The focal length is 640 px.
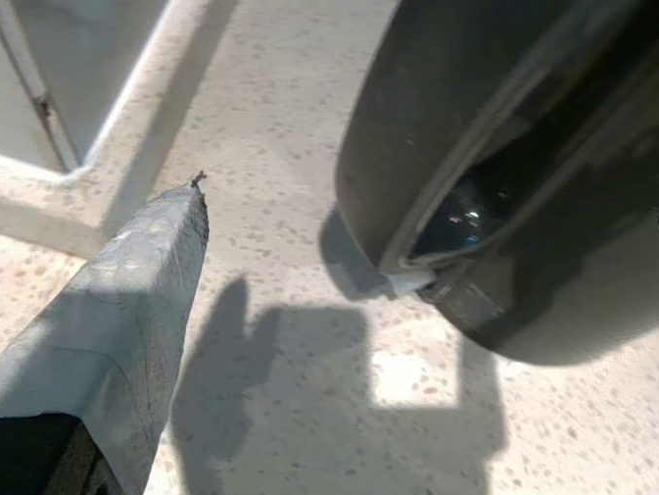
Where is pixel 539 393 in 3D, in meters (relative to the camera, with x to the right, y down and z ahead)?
(0.095, 0.066, 0.282)

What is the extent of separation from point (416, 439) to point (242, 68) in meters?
0.203

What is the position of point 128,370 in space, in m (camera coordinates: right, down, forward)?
(-0.027, 0.017, 0.090)

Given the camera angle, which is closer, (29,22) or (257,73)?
(29,22)

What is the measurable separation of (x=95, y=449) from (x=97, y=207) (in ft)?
0.593

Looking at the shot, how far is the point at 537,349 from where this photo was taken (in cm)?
26.5

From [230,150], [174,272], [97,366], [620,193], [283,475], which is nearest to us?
[97,366]

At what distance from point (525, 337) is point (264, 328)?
0.110 metres

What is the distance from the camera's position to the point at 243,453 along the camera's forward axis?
0.256m

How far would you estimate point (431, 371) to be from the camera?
28.0 cm

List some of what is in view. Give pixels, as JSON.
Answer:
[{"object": "kettle", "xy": [637, 51]}]

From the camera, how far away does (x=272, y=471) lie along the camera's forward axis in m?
0.254

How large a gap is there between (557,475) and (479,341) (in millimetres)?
65

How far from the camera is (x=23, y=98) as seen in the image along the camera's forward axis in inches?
8.00

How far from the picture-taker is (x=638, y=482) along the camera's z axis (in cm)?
26.9

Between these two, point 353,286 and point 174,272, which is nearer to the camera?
point 174,272

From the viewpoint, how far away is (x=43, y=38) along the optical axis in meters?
0.192

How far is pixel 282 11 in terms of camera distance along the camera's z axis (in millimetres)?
352
